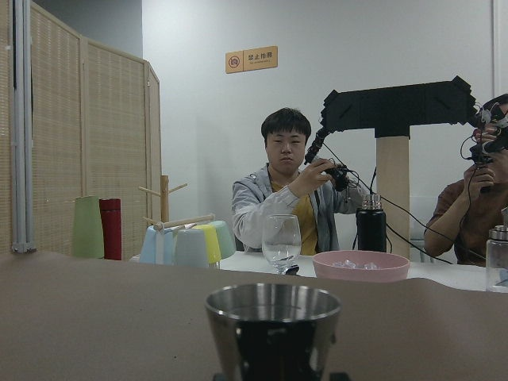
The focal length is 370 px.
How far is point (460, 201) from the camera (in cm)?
131.8
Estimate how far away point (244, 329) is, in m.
0.17
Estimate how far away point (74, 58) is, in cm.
161.0
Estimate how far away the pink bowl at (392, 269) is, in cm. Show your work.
Physical span ~ 18.3 cm
Edges: (312, 262), (408, 269)
Span in the image = sqrt((408 - 312)**2 + (269 - 262)**2) = 96 px
Depth = focal length * physical span / span in the image = 370 * 18.3 / 96 = 70.5 cm
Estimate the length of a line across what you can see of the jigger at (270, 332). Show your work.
Physical span ~ 6.2 cm
Edges: (212, 332), (334, 332)
Span in the image = 334 - 212 = 122 px
